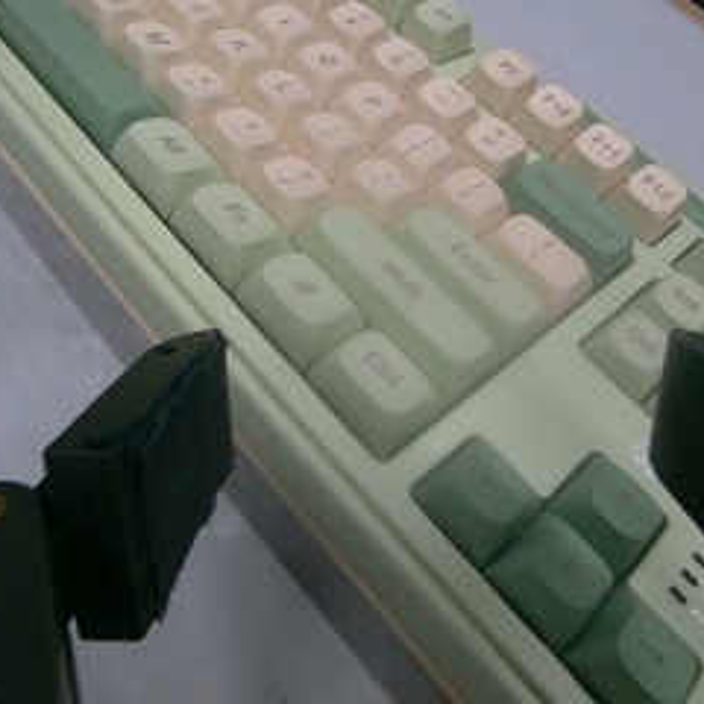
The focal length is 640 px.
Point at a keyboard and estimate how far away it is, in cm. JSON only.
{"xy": [335, 186], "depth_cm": 15.4}
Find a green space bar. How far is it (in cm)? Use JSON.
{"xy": [54, 42], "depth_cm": 15.0}
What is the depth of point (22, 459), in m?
0.121
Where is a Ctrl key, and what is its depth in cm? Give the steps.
Location: (376, 391)
Edge pixels: (338, 347), (413, 433)
Size in the image = √((413 − 338)² + (433 − 347)²) = 114 px
Physical size ≈ 2.2 cm
Depth = focal length × physical size ÷ size in the image = 640 × 2.2 ÷ 114 = 12.4 cm
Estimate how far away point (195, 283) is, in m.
0.131
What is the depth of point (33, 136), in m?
0.143
